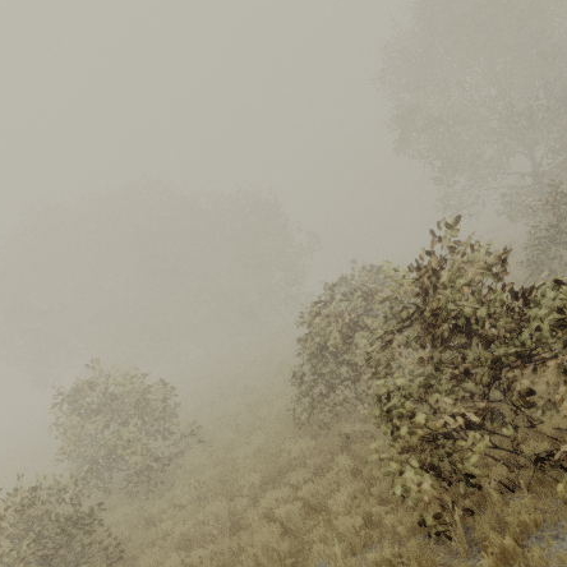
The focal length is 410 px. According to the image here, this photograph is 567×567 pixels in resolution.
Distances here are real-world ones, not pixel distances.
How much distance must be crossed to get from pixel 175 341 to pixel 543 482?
31418 mm

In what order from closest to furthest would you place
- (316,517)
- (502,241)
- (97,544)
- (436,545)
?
(436,545), (316,517), (97,544), (502,241)

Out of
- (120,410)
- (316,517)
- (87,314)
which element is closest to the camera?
(316,517)

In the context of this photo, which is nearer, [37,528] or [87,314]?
[37,528]

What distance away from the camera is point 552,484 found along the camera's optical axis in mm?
4958

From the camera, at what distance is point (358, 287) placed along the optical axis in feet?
31.6

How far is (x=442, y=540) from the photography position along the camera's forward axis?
4922 millimetres

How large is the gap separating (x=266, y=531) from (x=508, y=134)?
81.3 feet

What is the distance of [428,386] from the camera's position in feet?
15.2

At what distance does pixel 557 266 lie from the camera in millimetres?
15296

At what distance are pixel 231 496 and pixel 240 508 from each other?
1.13m

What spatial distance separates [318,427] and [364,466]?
2714mm

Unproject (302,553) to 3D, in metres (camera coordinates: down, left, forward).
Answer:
(4.24, -0.30, 6.08)

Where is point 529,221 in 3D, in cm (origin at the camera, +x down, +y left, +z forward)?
(-312, -1275, 2053)

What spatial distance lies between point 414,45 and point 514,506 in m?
29.5

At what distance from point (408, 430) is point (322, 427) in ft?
19.2

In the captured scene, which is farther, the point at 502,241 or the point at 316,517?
the point at 502,241

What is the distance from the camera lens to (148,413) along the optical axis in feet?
38.4

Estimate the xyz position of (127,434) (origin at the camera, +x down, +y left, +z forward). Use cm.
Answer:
(388, 392, 1038)

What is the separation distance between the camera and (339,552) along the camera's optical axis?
501 cm

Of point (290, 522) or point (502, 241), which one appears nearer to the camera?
point (290, 522)
